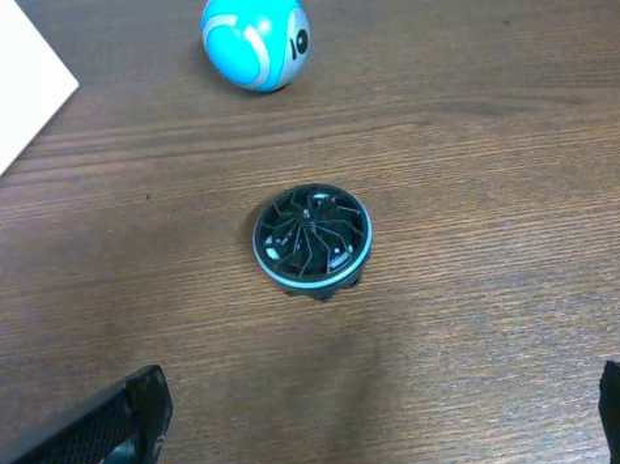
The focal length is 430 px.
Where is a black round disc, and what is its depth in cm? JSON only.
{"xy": [313, 238], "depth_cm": 18.5}
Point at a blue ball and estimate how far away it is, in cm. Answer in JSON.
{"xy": [255, 41], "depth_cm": 22.1}
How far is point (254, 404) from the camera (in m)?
0.173
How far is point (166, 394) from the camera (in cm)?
9.8
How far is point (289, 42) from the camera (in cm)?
22.8
